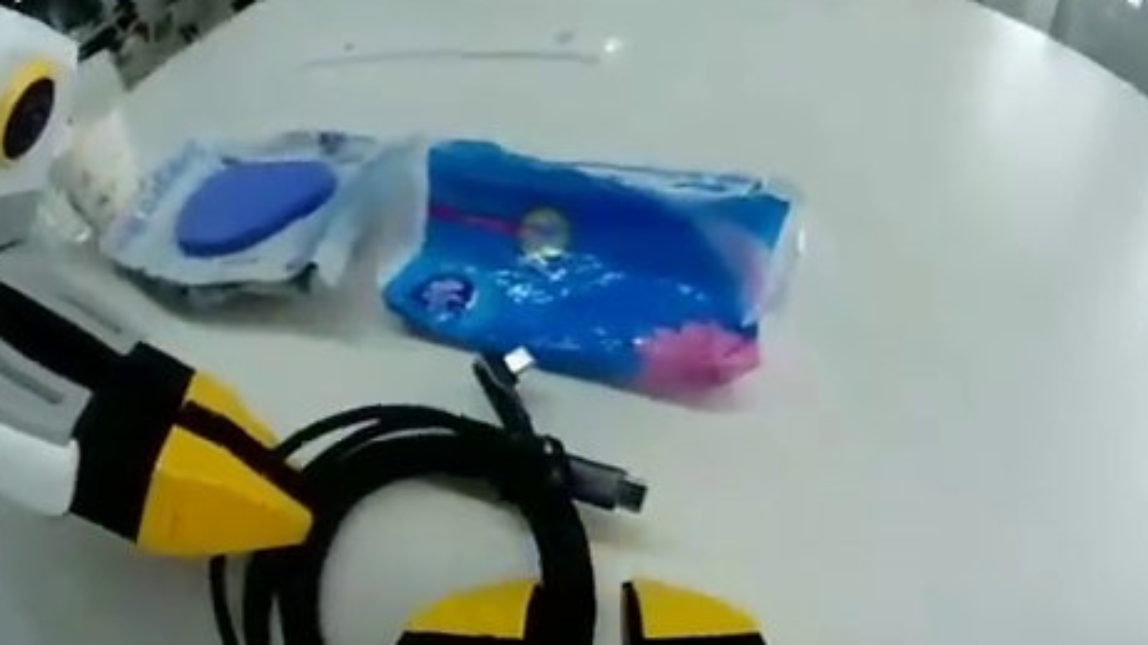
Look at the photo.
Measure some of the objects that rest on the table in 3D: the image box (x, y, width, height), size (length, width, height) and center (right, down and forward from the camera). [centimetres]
blue plastic packet: [383, 142, 419, 254], [13.0, 10.4, 3.8], [0.4, -1.8, 17.1] cm

